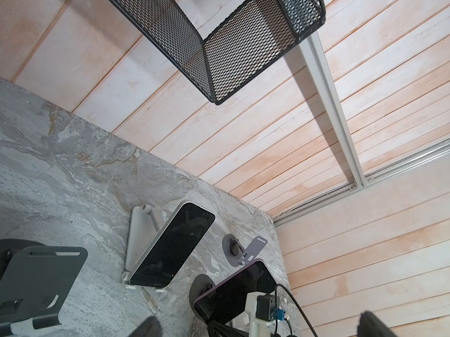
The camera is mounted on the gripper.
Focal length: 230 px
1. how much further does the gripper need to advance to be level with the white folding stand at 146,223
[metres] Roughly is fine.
~0.29 metres.
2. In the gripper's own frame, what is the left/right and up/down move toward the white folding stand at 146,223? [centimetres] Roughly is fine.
20 centimetres left, 14 centimetres down.
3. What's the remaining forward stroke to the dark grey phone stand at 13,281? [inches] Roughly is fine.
~4 inches.
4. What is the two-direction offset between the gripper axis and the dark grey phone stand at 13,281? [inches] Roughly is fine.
8 inches left, 3 inches down.
